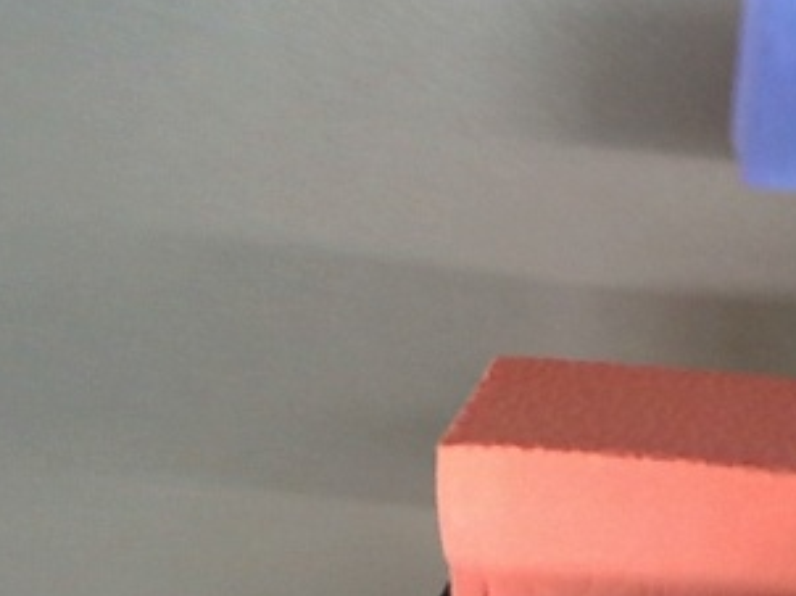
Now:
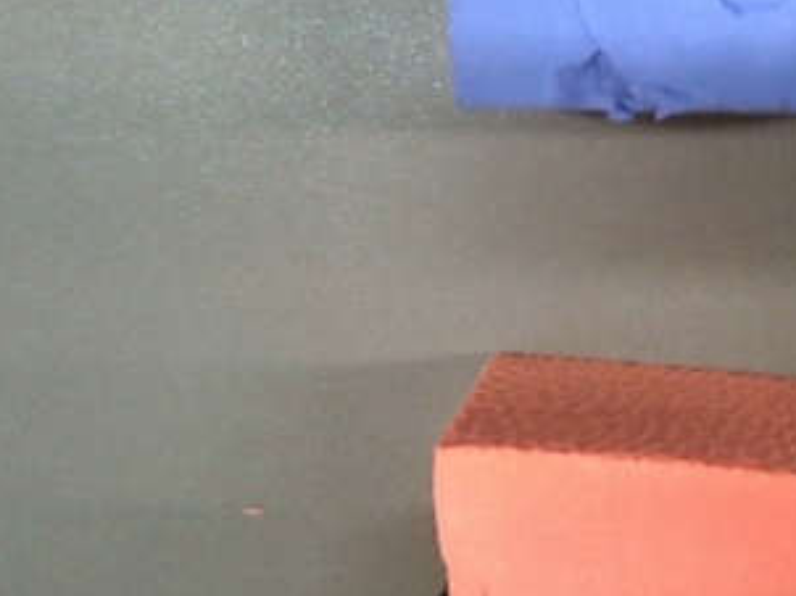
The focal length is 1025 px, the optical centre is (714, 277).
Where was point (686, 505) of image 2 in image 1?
moved
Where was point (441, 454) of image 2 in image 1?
moved
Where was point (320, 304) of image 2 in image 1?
[568, 268]
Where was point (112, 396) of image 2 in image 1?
[412, 319]
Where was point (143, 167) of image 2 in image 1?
[453, 161]
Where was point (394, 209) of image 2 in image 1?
[629, 206]
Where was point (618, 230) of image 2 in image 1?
[786, 235]
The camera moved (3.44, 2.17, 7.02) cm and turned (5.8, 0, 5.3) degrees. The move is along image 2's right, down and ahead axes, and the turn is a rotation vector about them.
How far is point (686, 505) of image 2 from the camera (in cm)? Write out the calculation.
Match in image 1: it moved, so can't triangulate
Depth by eye ≈ 13.0 cm
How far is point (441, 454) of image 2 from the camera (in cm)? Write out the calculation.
Match in image 1: it moved, so can't triangulate
Depth by eye ≈ 12.7 cm
